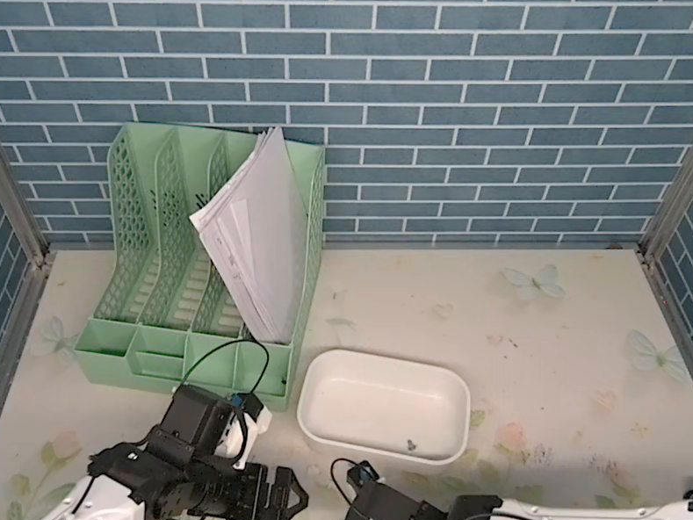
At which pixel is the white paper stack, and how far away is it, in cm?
(254, 230), 92.7 cm
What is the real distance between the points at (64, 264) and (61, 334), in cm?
16.9
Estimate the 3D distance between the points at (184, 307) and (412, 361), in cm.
42.1
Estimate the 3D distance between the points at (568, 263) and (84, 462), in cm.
91.2
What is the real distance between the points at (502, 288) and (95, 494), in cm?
84.2
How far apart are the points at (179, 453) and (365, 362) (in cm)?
41.4
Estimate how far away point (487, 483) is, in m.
0.939
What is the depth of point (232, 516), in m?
0.730
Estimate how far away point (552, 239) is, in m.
1.277
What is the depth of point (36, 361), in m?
1.071
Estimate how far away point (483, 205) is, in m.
1.205
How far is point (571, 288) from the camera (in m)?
1.190
